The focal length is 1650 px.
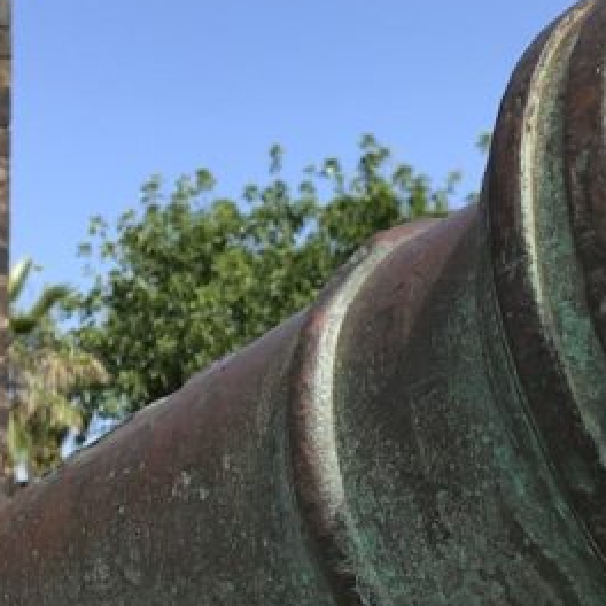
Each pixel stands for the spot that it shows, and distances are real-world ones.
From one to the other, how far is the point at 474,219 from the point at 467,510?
216 mm

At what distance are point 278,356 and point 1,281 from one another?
287 inches

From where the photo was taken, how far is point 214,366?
5.01 feet

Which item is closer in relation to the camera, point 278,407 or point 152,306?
point 278,407

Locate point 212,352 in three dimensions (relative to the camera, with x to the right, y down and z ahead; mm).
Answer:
(-1387, 757, 25232)

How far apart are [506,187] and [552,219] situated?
0.05 metres

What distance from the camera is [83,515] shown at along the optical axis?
1485 millimetres

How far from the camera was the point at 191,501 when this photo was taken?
4.42 ft

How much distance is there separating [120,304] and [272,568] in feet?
87.5

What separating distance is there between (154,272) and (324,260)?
321cm

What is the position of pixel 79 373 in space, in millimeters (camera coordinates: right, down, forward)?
(-3699, 1160, 27286)

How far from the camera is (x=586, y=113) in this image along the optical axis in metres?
0.98

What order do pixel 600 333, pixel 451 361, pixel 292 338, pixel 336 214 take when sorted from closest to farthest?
pixel 600 333
pixel 451 361
pixel 292 338
pixel 336 214

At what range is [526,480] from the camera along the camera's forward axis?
1.04m

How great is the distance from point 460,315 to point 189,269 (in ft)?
85.2

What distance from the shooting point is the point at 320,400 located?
1.22 m

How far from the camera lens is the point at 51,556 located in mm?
1502

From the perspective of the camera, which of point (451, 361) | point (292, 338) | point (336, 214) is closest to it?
point (451, 361)

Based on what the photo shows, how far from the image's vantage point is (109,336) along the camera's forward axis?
89.9 feet

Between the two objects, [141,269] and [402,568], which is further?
[141,269]

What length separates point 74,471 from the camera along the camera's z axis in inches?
62.4

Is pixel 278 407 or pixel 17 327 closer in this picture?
pixel 278 407

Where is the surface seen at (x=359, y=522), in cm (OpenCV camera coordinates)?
(4, 16, 117)
